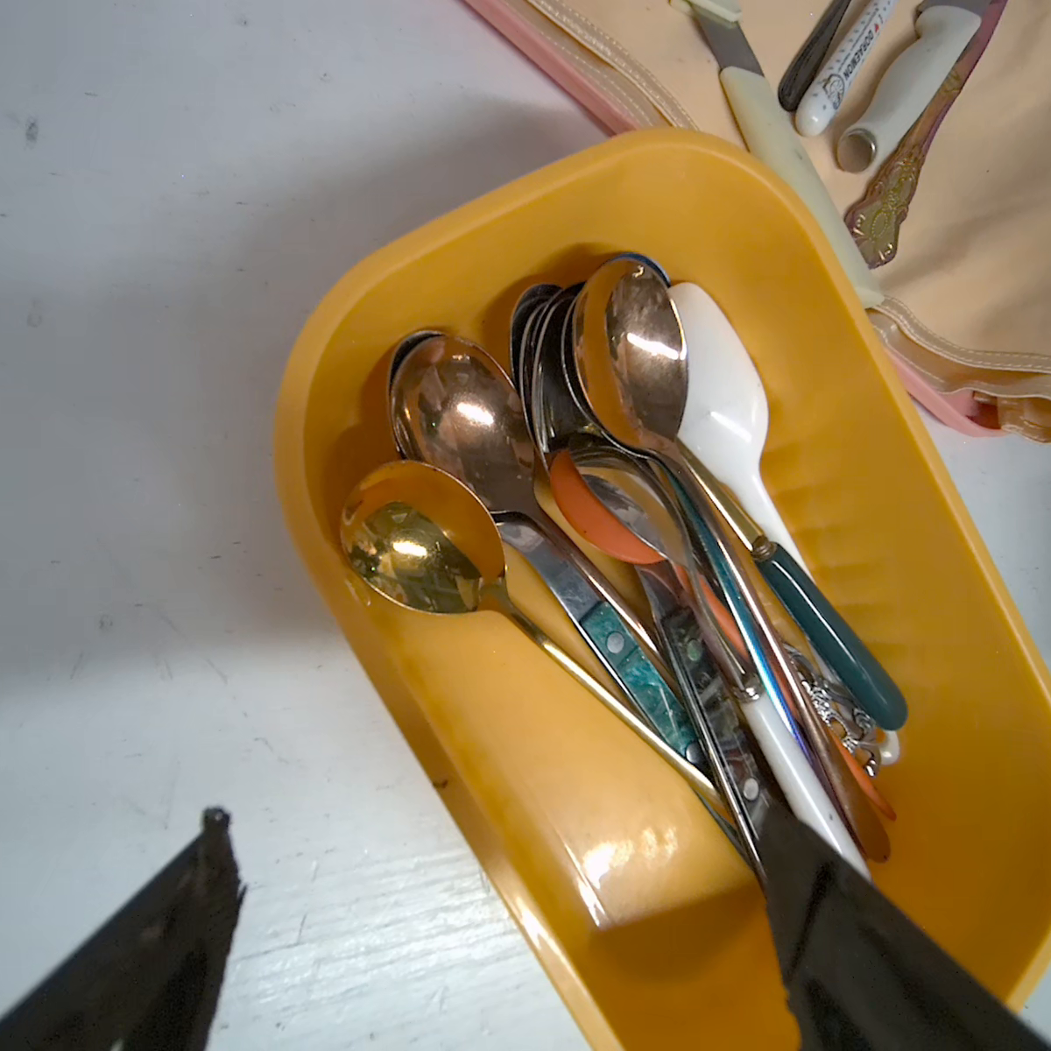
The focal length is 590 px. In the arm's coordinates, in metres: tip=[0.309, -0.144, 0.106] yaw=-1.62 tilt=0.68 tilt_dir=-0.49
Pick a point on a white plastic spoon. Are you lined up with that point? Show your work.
White plastic spoon: pixel (723, 399)
Spot straight below the gripper: (455, 792)
Offset right in the picture ≈ 0.101 m
Offset up in the picture ≈ 0.098 m
Picture right, in the arm's axes = (cos(yaw), sin(yaw)) = (cos(-1.62), sin(-1.62)) = (-0.049, -0.999)
Picture up, in the arm's axes = (-sin(yaw), cos(yaw)) = (0.999, -0.049)
Move = offset right · picture right + offset up · picture up = 0.101 · (-0.049, -0.999) + 0.098 · (0.999, -0.049) = (0.093, -0.106) m
Target = tip + move = (0.309, -0.144) + (0.093, -0.106) = (0.402, -0.250) m
Distance to move = √(0.093² + (-0.106)²) = 0.141 m
Lined up (within 0.02 m)? 0.141 ≥ 0.02, so no
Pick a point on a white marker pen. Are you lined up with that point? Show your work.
White marker pen: pixel (839, 77)
Spot straight below the gripper: (455, 792)
Offset right in the picture ≈ 0.175 m
Offset up in the picture ≈ 0.239 m
Picture right, in the arm's axes = (cos(yaw), sin(yaw)) = (cos(-1.62), sin(-1.62)) = (-0.049, -0.999)
Picture up, in the arm's axes = (-sin(yaw), cos(yaw)) = (0.999, -0.049)
Move = offset right · picture right + offset up · picture up = 0.175 · (-0.049, -0.999) + 0.239 · (0.999, -0.049) = (0.230, -0.187) m
Target = tip + move = (0.309, -0.144) + (0.230, -0.187) = (0.539, -0.331) m
Distance to move = √(0.230² + (-0.187)²) = 0.296 m
Lined up (within 0.02 m)? 0.296 ≥ 0.02, so no
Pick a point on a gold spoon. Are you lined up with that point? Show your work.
Gold spoon: pixel (411, 555)
Spot straight below the gripper: (455, 792)
Offset right in the picture ≈ -0.003 m
Offset up in the picture ≈ 0.048 m
Picture right, in the arm's axes = (cos(yaw), sin(yaw)) = (cos(-1.62), sin(-1.62)) = (-0.049, -0.999)
Picture up, in the arm's axes = (-sin(yaw), cos(yaw)) = (0.999, -0.049)
Move = offset right · picture right + offset up · picture up = -0.003 · (-0.049, -0.999) + 0.048 · (0.999, -0.049) = (0.048, 0.001) m
Target = tip + move = (0.309, -0.144) + (0.048, 0.001) = (0.357, -0.143) m
Distance to move = √(0.048² + 0.001²) = 0.048 m
Lined up (within 0.02 m)? 0.048 ≥ 0.02, so no
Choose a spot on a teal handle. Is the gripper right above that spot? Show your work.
Teal handle: pixel (829, 628)
Spot straight below the gripper: (455, 792)
Offset right in the picture ≈ 0.145 m
Offset up in the picture ≈ 0.026 m
Picture right, in the arm's axes = (cos(yaw), sin(yaw)) = (cos(-1.62), sin(-1.62)) = (-0.049, -0.999)
Picture up, in the arm's axes = (-sin(yaw), cos(yaw)) = (0.999, -0.049)
Move = offset right · picture right + offset up · picture up = 0.145 · (-0.049, -0.999) + 0.026 · (0.999, -0.049) = (0.019, -0.146) m
Target = tip + move = (0.309, -0.144) + (0.019, -0.146) = (0.328, -0.290) m
Distance to move = √(0.019² + (-0.146)²) = 0.147 m
Lined up (within 0.02 m)? 0.147 ≥ 0.02, so no
